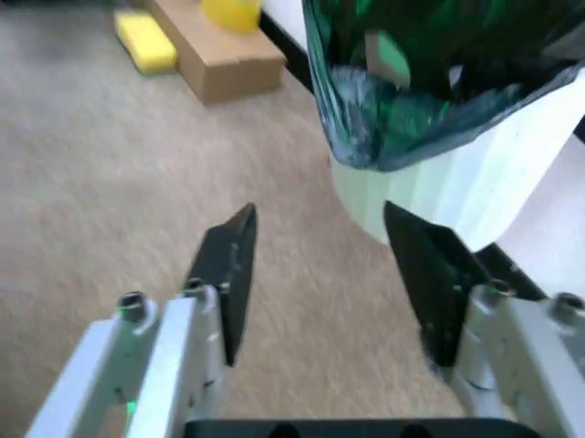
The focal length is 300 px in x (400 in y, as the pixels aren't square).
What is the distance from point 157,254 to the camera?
0.346 meters

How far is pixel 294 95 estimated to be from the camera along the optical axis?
0.644 meters

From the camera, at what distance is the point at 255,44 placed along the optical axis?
0.574 meters

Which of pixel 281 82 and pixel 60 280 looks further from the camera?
pixel 281 82

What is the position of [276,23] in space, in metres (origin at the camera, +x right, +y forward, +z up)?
(-0.034, 0.711, 0.359)

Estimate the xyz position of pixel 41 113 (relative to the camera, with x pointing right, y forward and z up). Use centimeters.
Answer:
(-34.3, 40.1, 11.1)

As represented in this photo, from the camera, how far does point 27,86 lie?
1.369 ft

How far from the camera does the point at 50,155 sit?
1.219 feet

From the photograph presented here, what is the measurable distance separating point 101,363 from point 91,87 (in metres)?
0.504

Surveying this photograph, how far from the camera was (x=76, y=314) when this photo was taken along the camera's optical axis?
286 mm

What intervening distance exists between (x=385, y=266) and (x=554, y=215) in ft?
0.813

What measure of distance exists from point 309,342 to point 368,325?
3.58 inches

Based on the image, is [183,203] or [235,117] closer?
[183,203]

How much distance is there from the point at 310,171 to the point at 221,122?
6.52 inches

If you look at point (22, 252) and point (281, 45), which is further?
point (281, 45)

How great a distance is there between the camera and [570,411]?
5.7 centimetres

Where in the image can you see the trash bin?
(429,187)

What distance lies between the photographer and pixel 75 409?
61 millimetres
